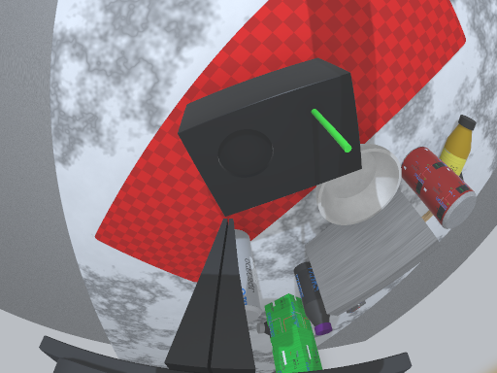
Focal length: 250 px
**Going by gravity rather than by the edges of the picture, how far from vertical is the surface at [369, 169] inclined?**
90 deg

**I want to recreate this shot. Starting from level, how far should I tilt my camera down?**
52 deg

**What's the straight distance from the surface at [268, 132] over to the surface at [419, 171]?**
25 centimetres

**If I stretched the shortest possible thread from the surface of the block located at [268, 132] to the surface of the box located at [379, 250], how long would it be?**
13 centimetres

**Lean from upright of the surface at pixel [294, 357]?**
0 deg

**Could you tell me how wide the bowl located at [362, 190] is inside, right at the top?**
12 centimetres

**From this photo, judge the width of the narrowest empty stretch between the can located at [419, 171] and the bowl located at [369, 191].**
3 centimetres

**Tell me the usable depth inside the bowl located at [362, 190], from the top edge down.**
3 centimetres

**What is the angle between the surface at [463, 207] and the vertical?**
89 deg

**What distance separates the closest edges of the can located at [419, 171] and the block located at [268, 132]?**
14 centimetres

